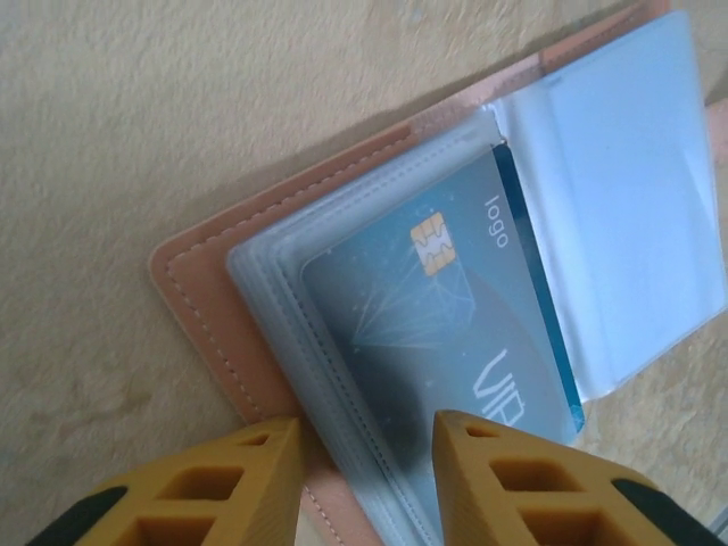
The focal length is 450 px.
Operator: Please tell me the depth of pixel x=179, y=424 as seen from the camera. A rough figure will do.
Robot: Close to 8 centimetres.
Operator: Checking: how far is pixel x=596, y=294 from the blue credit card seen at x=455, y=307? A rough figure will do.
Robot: Looks like 6 centimetres.
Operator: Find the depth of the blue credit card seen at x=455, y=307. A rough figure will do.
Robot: 10 centimetres or so.
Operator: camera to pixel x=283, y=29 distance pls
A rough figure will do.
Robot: About 8 centimetres from the camera.
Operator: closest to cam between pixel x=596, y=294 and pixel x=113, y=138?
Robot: I'd say pixel x=113, y=138.
